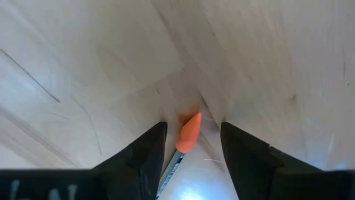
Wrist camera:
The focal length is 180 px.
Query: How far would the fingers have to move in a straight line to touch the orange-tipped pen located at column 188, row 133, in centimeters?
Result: 0.4 cm
